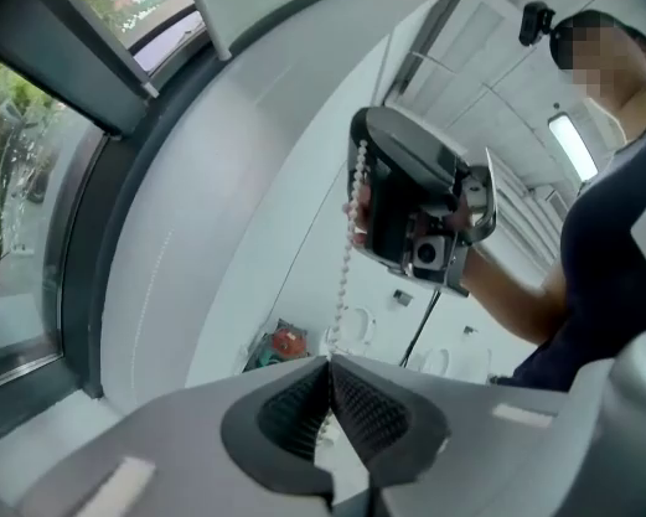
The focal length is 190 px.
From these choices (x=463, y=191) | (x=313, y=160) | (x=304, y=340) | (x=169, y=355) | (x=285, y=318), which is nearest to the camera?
(x=463, y=191)

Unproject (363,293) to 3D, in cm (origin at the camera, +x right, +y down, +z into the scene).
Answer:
(39.3, 33.4, 175.3)

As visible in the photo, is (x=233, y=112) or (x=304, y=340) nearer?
(x=233, y=112)

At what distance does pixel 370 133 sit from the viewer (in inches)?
3.84

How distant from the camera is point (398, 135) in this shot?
96mm

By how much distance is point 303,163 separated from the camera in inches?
12.89

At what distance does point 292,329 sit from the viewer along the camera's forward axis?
1.365 metres

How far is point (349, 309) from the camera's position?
161.4cm

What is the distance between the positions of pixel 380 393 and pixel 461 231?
146 millimetres

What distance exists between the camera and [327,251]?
1.739 m

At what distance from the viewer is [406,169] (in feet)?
0.369

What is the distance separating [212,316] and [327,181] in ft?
2.341

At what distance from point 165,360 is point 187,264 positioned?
0.593ft

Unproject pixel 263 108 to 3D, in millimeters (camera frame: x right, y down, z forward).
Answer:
(-96, -241, 250)

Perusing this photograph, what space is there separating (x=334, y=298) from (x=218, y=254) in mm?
1519

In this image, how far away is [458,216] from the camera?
141 mm

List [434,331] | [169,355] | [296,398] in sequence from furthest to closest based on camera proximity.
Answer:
[434,331] → [169,355] → [296,398]

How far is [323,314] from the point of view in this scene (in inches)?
65.32

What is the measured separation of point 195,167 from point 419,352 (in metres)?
2.386

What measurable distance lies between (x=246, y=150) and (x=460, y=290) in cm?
32.7

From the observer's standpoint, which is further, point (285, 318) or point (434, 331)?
point (434, 331)

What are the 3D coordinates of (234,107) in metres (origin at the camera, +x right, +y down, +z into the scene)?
(-0.147, -0.252, 0.248)

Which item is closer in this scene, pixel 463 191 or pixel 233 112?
pixel 463 191
